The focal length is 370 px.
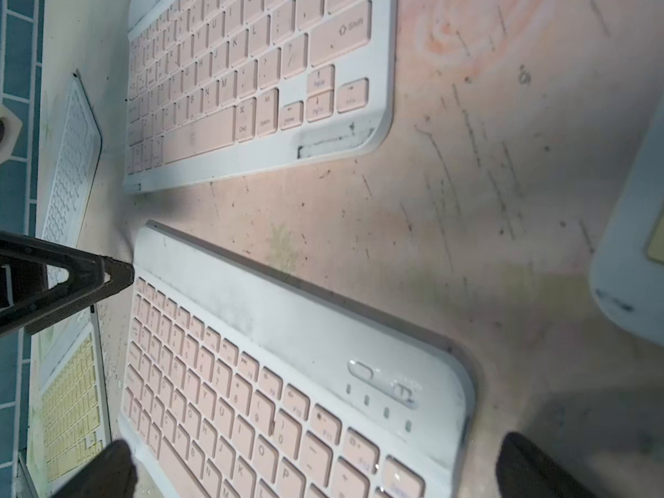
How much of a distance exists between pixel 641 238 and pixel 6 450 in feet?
2.726

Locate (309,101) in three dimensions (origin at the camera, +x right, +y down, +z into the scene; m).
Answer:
(-0.010, -0.058, 0.154)

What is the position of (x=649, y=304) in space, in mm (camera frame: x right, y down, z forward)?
(70, 11, 87)

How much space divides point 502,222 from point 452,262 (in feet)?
0.058

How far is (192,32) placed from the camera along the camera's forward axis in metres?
0.223

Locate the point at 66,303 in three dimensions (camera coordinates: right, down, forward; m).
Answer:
(-0.128, 0.024, 0.170)

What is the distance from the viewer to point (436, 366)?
0.389 ft

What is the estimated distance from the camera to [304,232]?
158 millimetres

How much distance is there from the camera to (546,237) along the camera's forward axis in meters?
0.101

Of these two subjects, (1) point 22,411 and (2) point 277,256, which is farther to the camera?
(1) point 22,411

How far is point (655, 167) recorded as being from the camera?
0.285 ft

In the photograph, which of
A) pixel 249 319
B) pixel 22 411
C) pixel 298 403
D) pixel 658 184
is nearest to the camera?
pixel 658 184

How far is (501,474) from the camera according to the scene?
0.097 m

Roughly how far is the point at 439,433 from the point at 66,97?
1.766 feet

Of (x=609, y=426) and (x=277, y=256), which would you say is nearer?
(x=609, y=426)

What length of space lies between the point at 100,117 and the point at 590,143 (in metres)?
0.395

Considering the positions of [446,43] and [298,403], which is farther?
[298,403]

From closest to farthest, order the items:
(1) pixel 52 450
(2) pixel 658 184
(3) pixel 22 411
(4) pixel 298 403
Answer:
(2) pixel 658 184, (4) pixel 298 403, (1) pixel 52 450, (3) pixel 22 411

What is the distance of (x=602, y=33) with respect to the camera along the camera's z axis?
93 mm

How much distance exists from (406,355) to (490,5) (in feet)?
0.335

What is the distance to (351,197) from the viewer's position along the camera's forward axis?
5.59 inches

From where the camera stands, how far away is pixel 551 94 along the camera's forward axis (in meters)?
0.100

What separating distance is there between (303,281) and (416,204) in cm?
5.8
